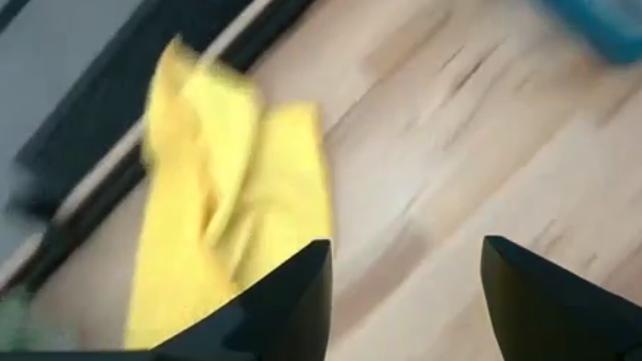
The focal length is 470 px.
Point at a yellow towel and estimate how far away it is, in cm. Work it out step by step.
Pixel: (234, 202)
Endpoints: (148, 193), (332, 209)
Size in pixels = √((332 - 148)² + (209 - 193)²) = 185 px
True size ≈ 15.9 cm
Distance = focal length × true size / size in pixels = 470 × 15.9 / 185 = 40.4 cm
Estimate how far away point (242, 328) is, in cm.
6.4
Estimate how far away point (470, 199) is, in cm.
36.0
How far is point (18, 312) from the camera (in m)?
0.360
